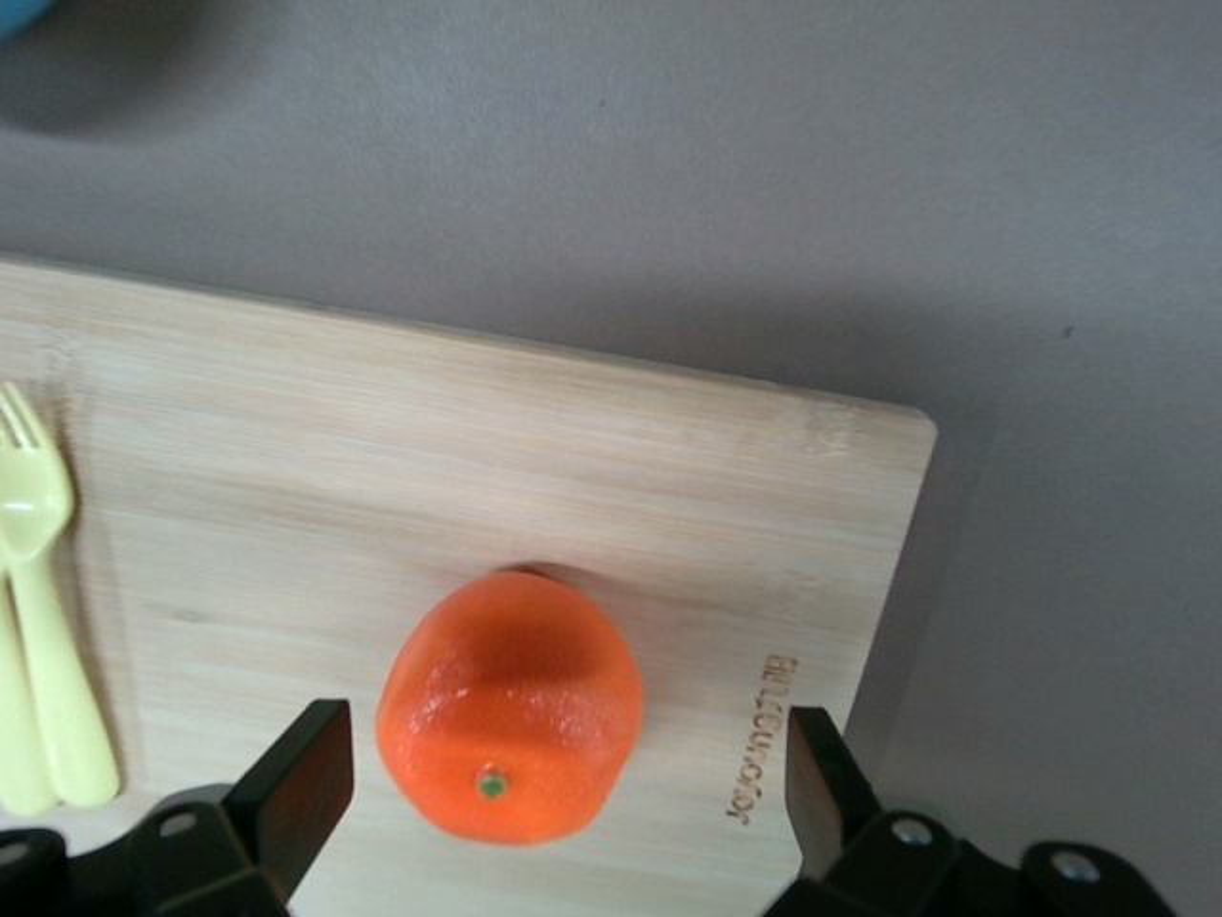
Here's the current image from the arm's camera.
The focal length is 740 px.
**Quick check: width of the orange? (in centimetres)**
6.9 centimetres

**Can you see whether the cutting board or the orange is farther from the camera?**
The cutting board

